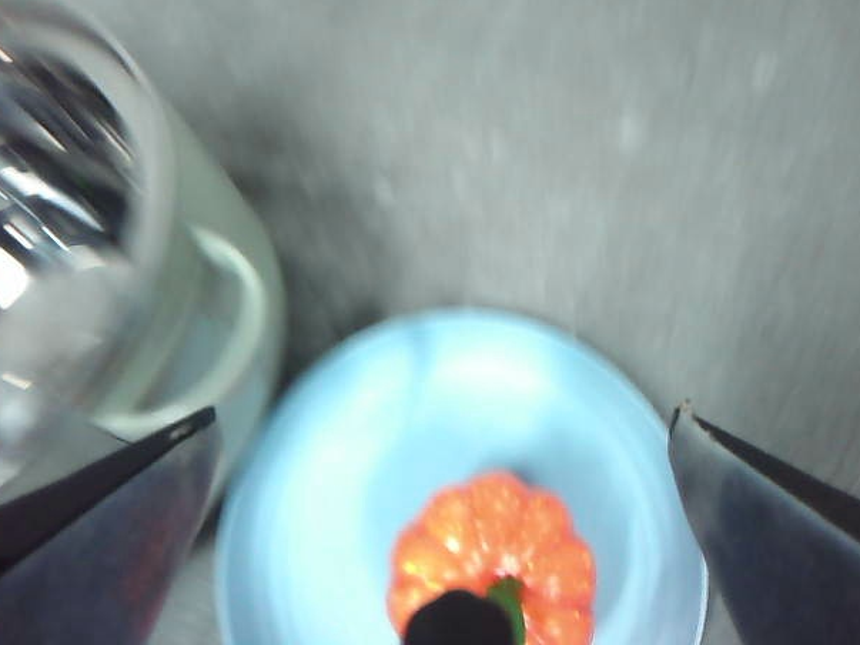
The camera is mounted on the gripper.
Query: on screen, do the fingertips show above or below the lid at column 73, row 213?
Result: Below
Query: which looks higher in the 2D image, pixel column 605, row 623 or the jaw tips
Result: The jaw tips
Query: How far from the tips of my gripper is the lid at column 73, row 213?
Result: Roughly 0.280 metres
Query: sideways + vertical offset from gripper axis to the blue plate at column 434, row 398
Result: 0.006 metres to the left, then 0.085 metres down
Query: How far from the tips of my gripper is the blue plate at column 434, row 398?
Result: Roughly 0.179 metres
